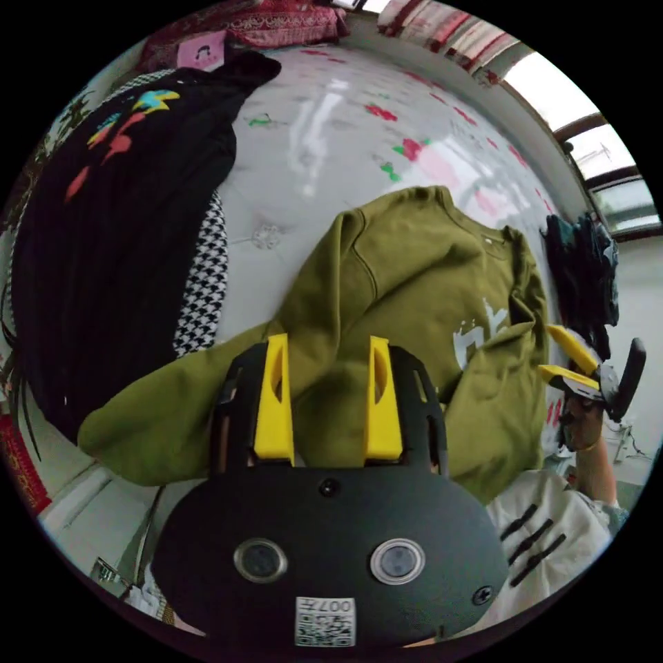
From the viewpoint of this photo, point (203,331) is 8.0 inches away.
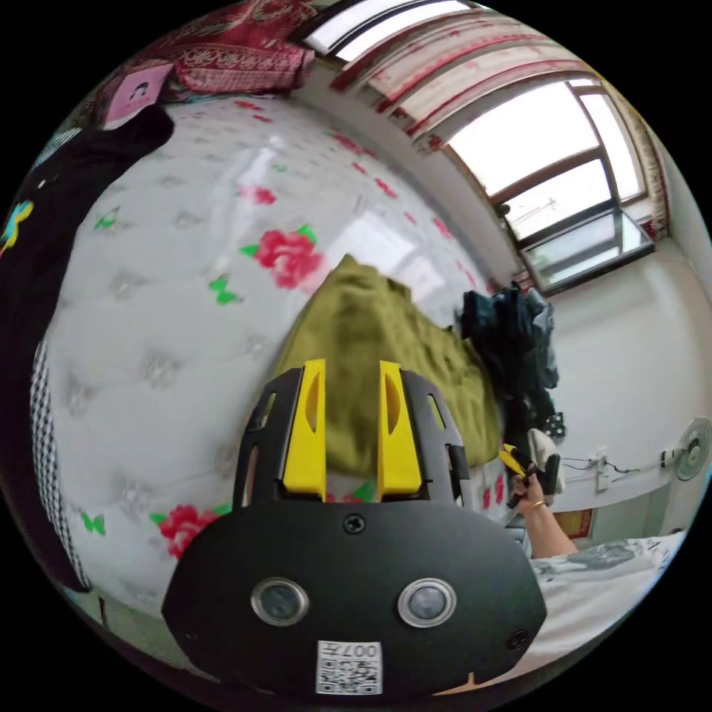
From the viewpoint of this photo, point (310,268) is 14.1 inches away.
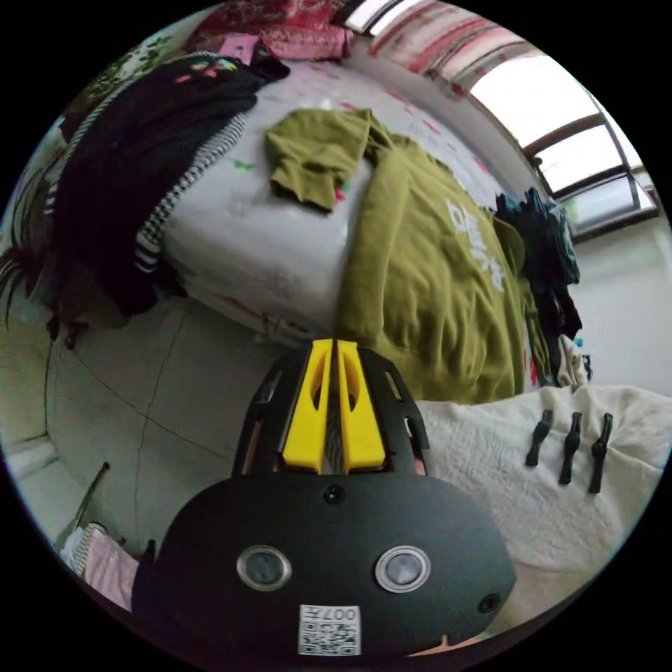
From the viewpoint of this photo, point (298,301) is 10.3 inches away.
